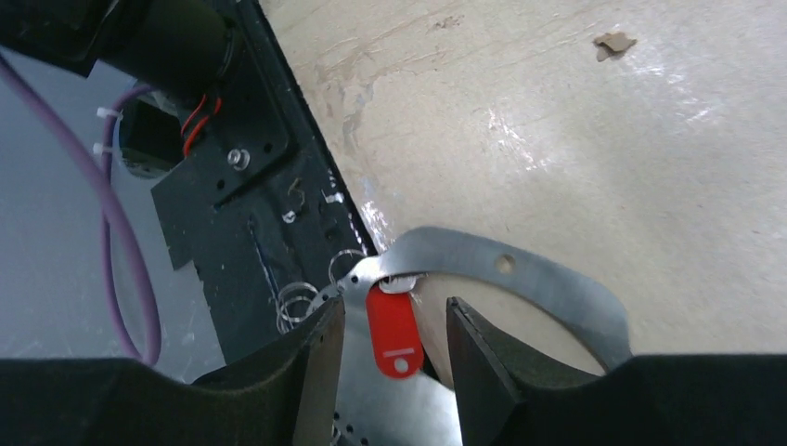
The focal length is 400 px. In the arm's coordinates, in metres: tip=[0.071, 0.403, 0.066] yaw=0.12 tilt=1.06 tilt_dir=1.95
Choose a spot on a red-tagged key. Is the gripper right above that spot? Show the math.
Red-tagged key: pixel (397, 347)
Where the gripper would land: (440, 330)
Offset right in the image ≈ -0.018 m
Offset up in the image ≈ -0.008 m
Image right, in the arm's axes = (cos(yaw), sin(yaw)) = (cos(0.12), sin(0.12)) = (0.993, 0.120)
Image up, in the arm's axes = (-sin(yaw), cos(yaw)) = (-0.120, 0.993)
Move = offset right × image right + offset up × image up = -0.018 × (0.993, 0.120) + (-0.008) × (-0.120, 0.993) = (-0.017, -0.010) m
Target = tip + move = (0.071, 0.403) + (-0.017, -0.010) = (0.054, 0.393) m
Distance to move = √((-0.017)² + (-0.010)²) = 0.01972 m
Lined up (within 0.02 m)? 0.01972 < 0.02, so yes
